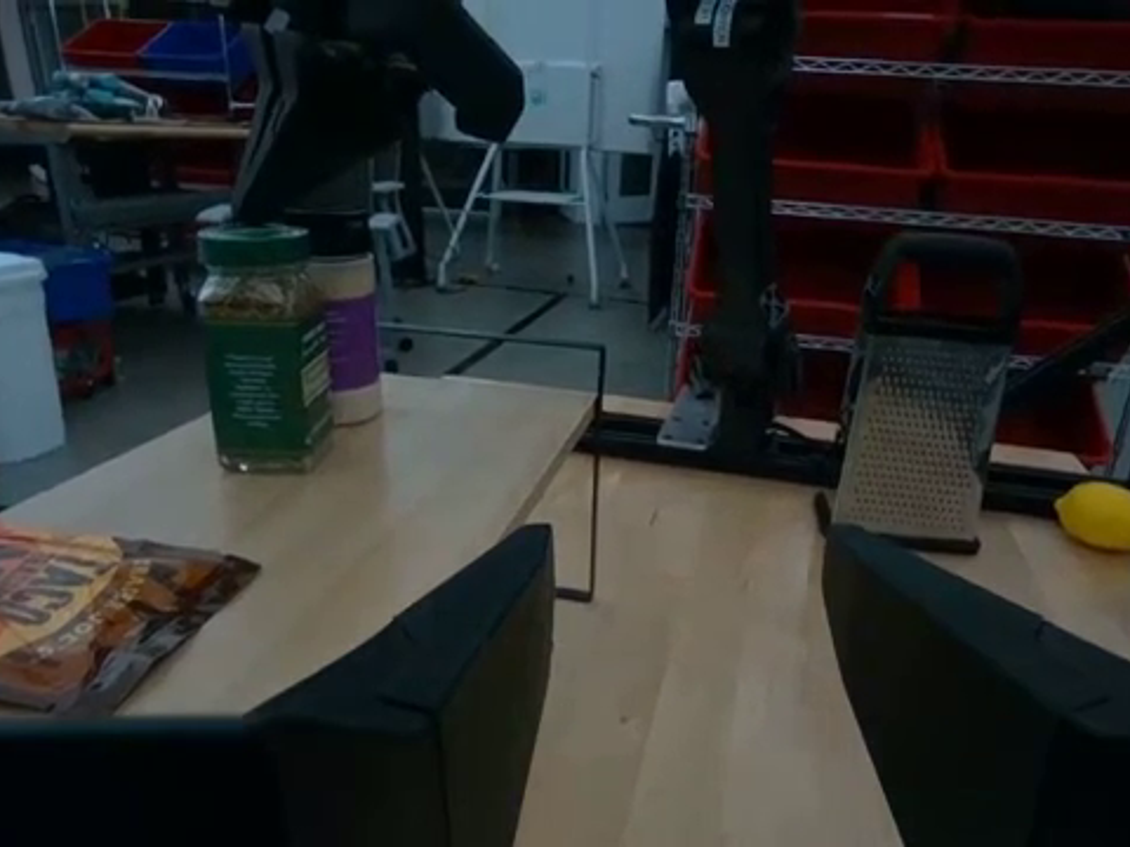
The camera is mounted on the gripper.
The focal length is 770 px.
Can you tell how far the green-lidded jar is from the camera? No need to be exact.
Answer:
About 13 in.
Roughly how long would you say the green-lidded jar is? No need to be exact.
Answer:
Around 4 in long.
